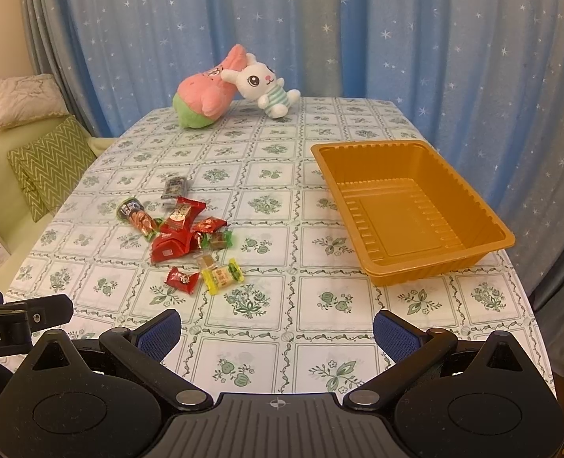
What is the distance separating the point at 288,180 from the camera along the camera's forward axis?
1.616 feet

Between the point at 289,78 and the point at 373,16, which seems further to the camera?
the point at 289,78

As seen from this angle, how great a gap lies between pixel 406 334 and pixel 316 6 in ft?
2.85

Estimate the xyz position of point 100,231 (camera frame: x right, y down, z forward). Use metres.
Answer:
(-0.301, 0.001, 0.426)

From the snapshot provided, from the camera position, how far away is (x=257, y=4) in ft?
2.44

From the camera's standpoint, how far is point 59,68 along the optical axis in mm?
1028

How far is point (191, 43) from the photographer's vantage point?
0.89 meters

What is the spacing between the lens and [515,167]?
2.759ft

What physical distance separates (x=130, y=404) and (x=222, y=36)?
1.14 m

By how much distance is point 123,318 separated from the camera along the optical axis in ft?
1.00

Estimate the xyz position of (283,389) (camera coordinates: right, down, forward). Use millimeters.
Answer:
(2, 147, 245)

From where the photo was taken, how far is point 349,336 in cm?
28.2

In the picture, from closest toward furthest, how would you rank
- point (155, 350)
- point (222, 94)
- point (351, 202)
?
point (155, 350) → point (351, 202) → point (222, 94)

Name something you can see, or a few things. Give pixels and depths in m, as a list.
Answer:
- curtain [436, 47]: 0.703 m
- tray [408, 209]: 0.424 m

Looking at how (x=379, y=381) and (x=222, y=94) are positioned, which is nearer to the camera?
(x=379, y=381)

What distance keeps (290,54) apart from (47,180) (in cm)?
110.6

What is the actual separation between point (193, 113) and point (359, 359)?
0.61 meters

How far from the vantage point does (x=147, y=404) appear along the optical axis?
49mm
